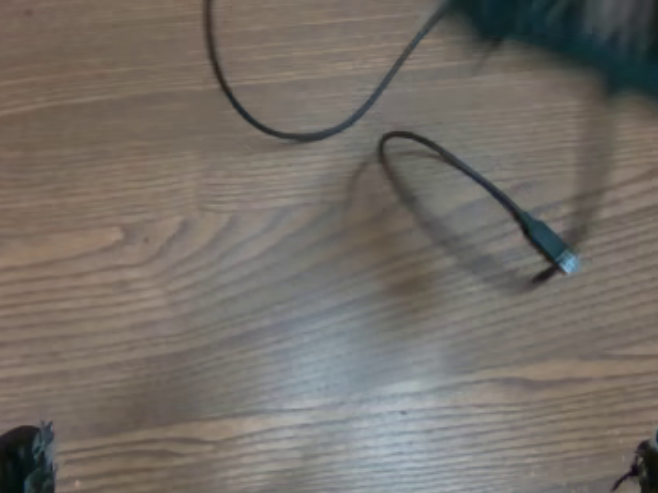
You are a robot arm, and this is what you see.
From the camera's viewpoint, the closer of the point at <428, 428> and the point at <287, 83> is the point at <428, 428>.
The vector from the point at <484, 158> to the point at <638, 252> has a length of 12 centimeters.
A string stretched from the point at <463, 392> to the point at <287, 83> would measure 23 centimeters.
